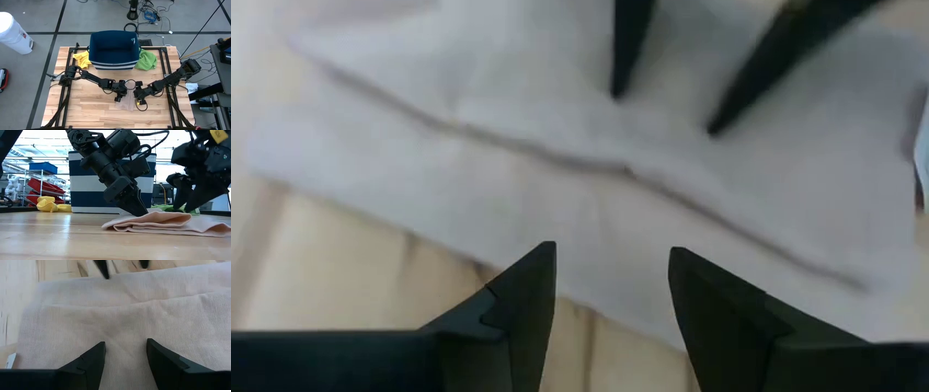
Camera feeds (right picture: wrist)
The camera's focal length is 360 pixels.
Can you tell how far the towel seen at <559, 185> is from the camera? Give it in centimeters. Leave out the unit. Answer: 14.0
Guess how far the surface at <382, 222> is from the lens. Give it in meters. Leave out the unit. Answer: 0.130
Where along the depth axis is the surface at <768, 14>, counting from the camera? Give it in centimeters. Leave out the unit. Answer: 17.0
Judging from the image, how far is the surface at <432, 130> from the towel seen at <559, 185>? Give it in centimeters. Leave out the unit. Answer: 5.5
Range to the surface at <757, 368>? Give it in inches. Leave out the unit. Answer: 2.5
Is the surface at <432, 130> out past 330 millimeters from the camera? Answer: No
